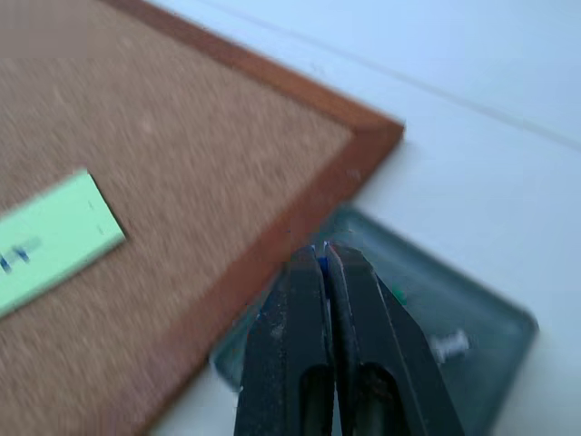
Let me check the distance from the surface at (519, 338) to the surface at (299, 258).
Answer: Roughly 0.106 meters.
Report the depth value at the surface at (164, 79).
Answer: Roughly 0.212 meters.
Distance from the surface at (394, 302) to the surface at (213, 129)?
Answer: Roughly 0.145 meters.
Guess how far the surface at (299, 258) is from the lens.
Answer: Roughly 0.084 meters.
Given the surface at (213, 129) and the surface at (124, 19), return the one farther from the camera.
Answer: The surface at (124, 19).
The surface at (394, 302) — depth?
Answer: Roughly 0.073 meters.
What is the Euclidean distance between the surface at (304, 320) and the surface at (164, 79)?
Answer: Roughly 0.194 meters.
